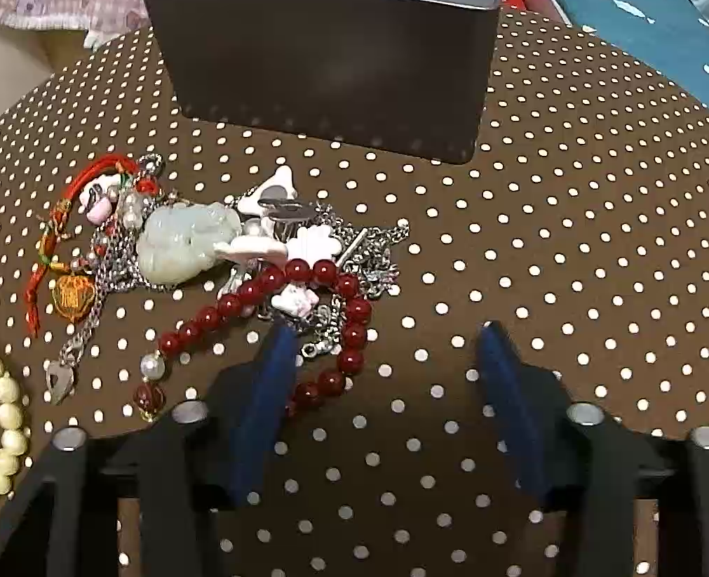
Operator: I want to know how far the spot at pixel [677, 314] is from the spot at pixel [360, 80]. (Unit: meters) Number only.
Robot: 0.146
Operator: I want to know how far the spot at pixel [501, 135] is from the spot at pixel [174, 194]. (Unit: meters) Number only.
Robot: 0.141
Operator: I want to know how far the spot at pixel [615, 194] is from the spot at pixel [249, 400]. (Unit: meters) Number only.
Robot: 0.158
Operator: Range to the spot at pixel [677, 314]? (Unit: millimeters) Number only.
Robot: 126
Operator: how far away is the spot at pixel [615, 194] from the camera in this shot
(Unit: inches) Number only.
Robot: 6.0
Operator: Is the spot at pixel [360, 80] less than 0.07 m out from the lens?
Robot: No
